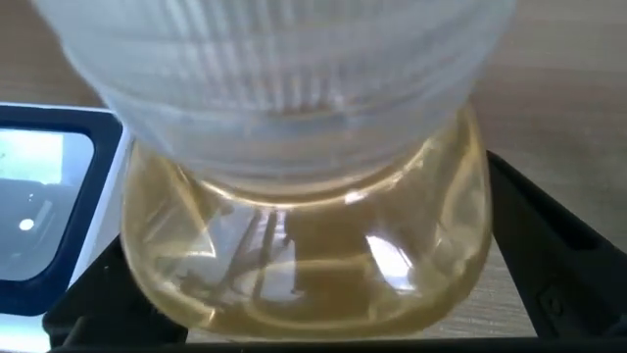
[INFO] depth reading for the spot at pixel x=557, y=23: 277 mm
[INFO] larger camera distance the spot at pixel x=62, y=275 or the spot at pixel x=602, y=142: the spot at pixel x=602, y=142
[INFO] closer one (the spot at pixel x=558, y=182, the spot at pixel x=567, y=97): the spot at pixel x=558, y=182
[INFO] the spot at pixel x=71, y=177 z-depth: 138 mm
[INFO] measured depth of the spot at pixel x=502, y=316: 161 mm
